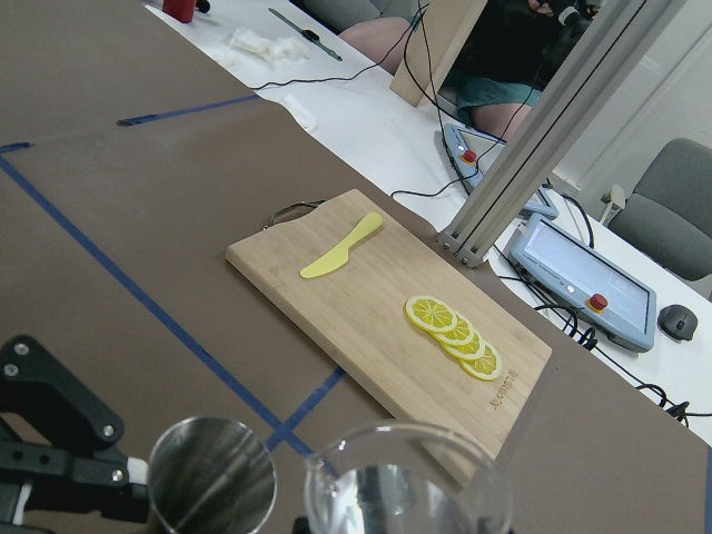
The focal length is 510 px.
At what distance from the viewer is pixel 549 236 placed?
1.048 metres

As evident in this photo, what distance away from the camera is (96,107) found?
0.626 m

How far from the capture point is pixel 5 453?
182mm

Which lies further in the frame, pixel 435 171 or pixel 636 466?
pixel 435 171

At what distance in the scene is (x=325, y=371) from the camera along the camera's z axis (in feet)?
1.604

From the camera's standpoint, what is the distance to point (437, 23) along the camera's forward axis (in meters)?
1.218

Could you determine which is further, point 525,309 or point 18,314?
point 525,309

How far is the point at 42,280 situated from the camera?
0.435 meters

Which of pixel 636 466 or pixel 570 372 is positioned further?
pixel 570 372

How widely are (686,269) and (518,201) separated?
1.687 metres

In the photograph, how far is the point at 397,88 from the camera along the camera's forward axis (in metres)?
1.330

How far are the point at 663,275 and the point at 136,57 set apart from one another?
1190 mm

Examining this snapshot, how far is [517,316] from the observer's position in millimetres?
667

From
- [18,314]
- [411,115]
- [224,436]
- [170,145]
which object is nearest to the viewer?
[224,436]

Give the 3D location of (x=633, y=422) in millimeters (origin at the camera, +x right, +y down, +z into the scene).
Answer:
(334, 190, 620)

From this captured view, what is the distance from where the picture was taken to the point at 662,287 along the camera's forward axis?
1159mm

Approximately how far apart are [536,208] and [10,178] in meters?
0.948

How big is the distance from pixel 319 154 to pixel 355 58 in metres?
0.751

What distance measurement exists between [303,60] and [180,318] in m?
0.955

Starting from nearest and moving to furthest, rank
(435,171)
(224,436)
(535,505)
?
(224,436), (535,505), (435,171)

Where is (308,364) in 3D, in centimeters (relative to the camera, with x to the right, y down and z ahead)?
(-4.6, 9.4, 48.6)

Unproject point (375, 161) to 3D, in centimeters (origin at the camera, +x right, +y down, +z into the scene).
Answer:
(3.7, -20.9, 103.8)

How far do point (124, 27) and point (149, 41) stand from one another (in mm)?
45
